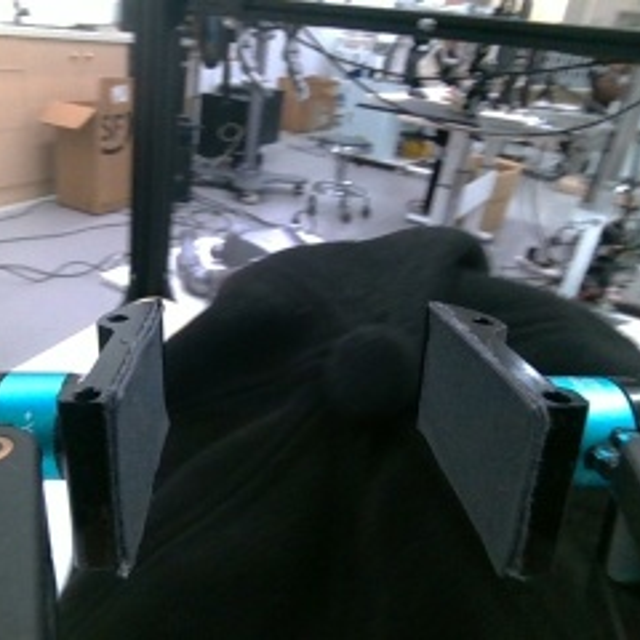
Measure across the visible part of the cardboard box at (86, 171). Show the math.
Actual size ≈ 54.0 cm
Edges: (86, 102), (86, 212)
Size in the image = 212 - 102 = 110 px
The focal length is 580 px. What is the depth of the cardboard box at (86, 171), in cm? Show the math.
Depth = focal length × actual size / size in the image = 580 × 54.0 / 110 = 284.7 cm
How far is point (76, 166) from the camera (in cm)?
299.5
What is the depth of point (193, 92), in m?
3.610
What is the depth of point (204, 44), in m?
3.544
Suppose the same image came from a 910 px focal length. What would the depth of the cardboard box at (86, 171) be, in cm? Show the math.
Depth = focal length × actual size / size in the image = 910 × 54.0 / 110 = 446.7 cm
